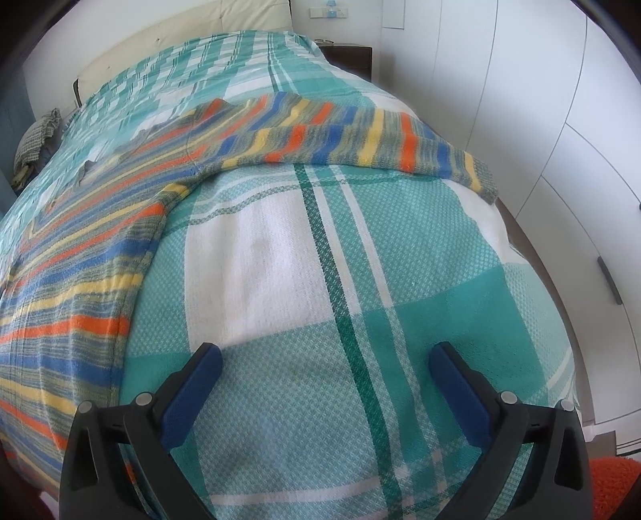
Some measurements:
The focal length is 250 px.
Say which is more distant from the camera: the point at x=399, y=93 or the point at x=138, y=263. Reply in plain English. The point at x=399, y=93 is the more distant one.
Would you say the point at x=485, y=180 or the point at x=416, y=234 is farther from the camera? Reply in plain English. The point at x=485, y=180.
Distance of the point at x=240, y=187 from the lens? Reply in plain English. Roughly 0.144 m.
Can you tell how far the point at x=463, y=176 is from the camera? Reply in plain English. Approximately 0.144 m.
